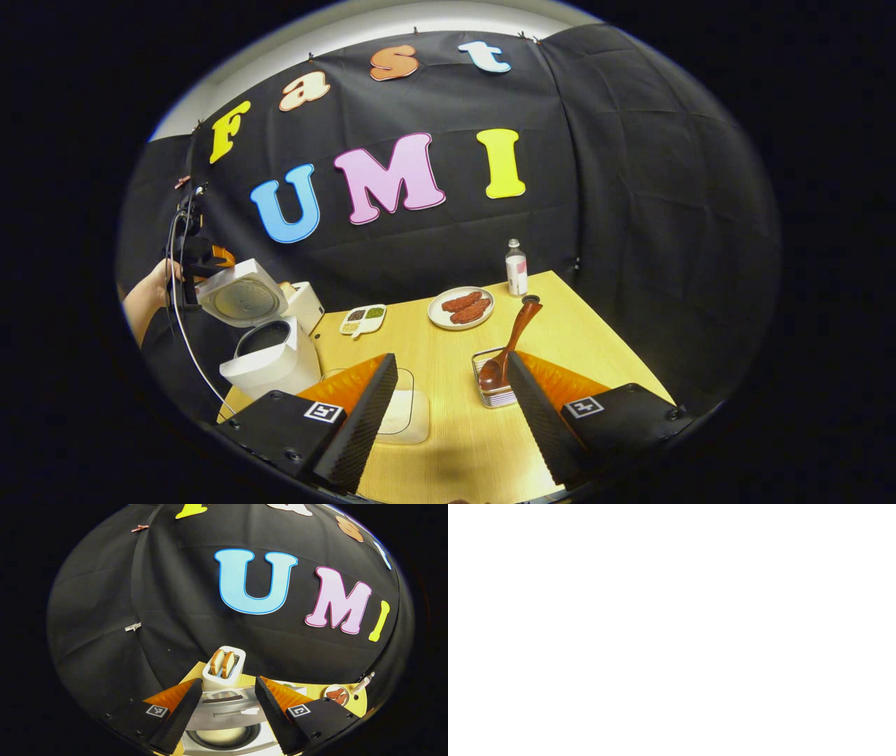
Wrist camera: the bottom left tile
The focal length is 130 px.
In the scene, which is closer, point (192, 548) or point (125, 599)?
point (192, 548)

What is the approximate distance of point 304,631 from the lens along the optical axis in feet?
1.532

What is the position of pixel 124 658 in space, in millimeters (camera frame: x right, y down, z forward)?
(-619, 201, 554)

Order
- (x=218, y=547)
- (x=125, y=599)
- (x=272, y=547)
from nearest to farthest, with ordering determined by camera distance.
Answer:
(x=272, y=547) → (x=218, y=547) → (x=125, y=599)

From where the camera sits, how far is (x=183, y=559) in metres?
0.467

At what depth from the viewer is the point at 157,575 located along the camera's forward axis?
0.518 metres

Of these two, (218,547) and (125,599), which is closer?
(218,547)

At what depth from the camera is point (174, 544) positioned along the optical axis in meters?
0.426

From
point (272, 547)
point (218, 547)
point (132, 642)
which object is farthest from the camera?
point (132, 642)

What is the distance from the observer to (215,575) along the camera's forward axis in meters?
0.472

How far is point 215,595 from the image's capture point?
51.8 centimetres

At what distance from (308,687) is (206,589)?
2.554 ft

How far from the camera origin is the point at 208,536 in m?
0.384

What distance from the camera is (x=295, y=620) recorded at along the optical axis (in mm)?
462

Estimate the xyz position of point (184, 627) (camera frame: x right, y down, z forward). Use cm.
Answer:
(-21.2, -1.2, 63.3)

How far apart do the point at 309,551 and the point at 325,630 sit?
1.307 feet

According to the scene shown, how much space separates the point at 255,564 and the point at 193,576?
278 millimetres

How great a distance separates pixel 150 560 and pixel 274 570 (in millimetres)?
619

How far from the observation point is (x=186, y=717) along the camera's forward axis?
3.35 inches

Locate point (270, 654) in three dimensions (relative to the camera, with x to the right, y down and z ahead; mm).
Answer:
(232, 141, 568)

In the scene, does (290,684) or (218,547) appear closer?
(218,547)

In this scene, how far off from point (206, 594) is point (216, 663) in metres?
0.338

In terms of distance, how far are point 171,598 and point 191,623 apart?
0.183 meters
